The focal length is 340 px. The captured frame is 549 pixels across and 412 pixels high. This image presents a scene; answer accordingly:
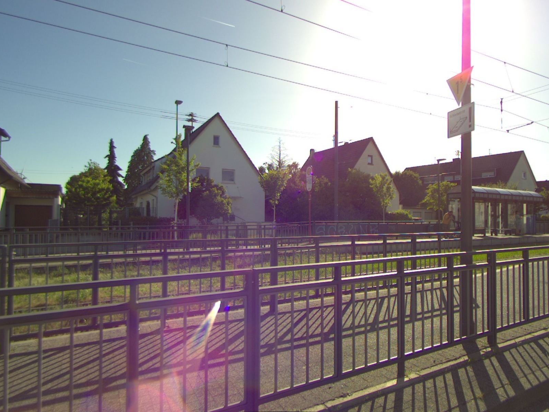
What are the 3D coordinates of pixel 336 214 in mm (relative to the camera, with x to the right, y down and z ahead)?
(5331, 683, 28687)

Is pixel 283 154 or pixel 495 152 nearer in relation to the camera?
pixel 283 154

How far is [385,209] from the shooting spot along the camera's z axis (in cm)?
3131

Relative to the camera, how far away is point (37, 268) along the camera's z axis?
343 inches

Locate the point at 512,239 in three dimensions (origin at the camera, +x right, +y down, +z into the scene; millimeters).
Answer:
(14366, 1915, 19896)

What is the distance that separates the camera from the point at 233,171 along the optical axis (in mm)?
29783

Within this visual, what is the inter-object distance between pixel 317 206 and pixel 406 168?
3991cm

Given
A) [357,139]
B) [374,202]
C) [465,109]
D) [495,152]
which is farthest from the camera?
[495,152]

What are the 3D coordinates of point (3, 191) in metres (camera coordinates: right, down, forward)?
(-19.07, -0.97, 24.50)

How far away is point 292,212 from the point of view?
108 ft

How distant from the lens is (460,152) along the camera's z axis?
366 centimetres

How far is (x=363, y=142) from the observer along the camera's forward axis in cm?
3716

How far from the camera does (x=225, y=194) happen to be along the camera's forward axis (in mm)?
25588

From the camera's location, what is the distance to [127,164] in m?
50.7

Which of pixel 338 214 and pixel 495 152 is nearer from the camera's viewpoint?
pixel 338 214

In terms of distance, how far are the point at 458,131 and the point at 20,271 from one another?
973cm

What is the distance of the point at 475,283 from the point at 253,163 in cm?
2488

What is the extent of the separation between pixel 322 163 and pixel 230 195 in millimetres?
16129

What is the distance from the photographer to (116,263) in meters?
9.51

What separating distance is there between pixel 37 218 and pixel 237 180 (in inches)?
629

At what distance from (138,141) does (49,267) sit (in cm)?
4731

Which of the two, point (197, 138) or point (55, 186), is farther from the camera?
point (55, 186)

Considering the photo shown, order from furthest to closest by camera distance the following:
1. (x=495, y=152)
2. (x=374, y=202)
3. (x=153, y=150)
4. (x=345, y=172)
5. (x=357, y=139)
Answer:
(x=495, y=152)
(x=153, y=150)
(x=357, y=139)
(x=345, y=172)
(x=374, y=202)
